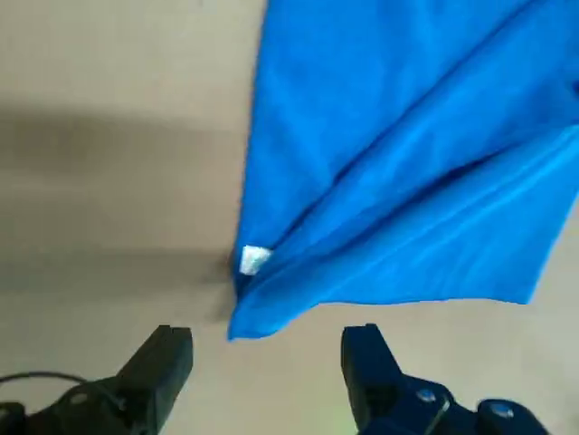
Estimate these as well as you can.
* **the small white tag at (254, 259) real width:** 2 cm.
